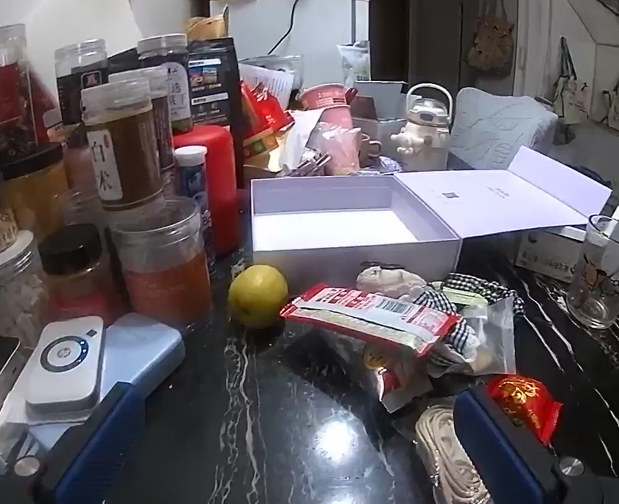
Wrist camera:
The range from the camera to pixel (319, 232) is 51.2 cm.
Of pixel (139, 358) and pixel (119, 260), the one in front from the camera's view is pixel (139, 358).
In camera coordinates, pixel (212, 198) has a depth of 41.8 cm.
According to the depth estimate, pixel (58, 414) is 19.5 cm from the camera.
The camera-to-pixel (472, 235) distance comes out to 38.6 cm.
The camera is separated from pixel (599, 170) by 189.1 cm.
